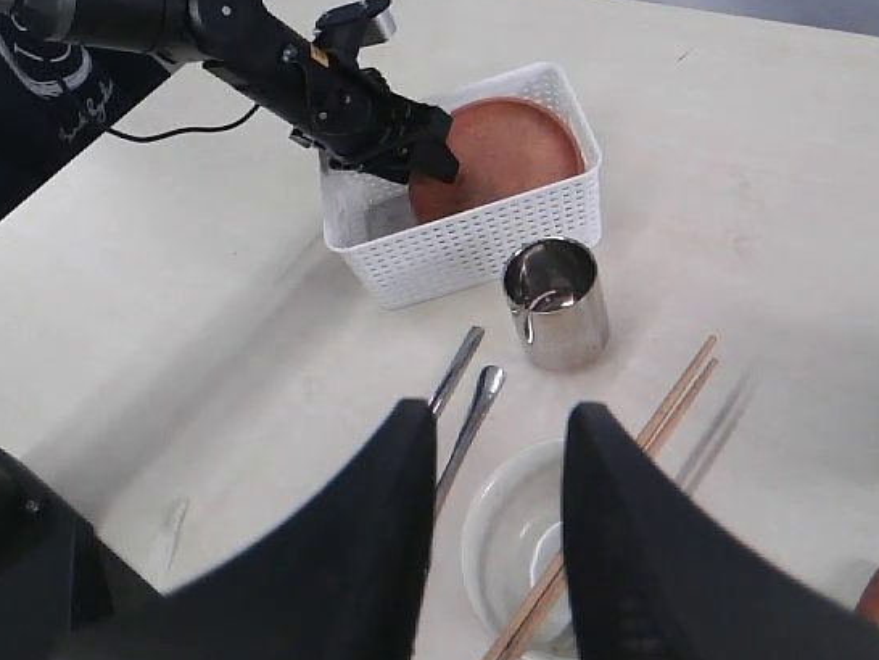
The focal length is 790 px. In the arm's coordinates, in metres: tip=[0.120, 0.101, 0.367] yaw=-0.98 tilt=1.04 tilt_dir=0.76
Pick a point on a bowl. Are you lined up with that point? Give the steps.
Bowl: at (512, 549)
Spot straight below the gripper: below the image
Offset right in the image ≈ -0.075 m
Offset up in the image ≈ 0.108 m
Image right, in the arm's axes = (cos(yaw), sin(yaw)) = (cos(-0.98), sin(-0.98)) = (0.557, -0.830)
Image up, in the arm's axes = (-sin(yaw), cos(yaw)) = (0.830, 0.557)
Move = offset right × image right + offset up × image up = -0.075 × (0.557, -0.830) + 0.108 × (0.830, 0.557) = (0.048, 0.122) m
Goal = tip + move = (0.120, 0.101) + (0.048, 0.122) = (0.168, 0.223) m
Distance to move = √(0.048² + 0.122²) = 0.131 m
Lined up (within 0.02 m)? 0.131 ≥ 0.02, so no
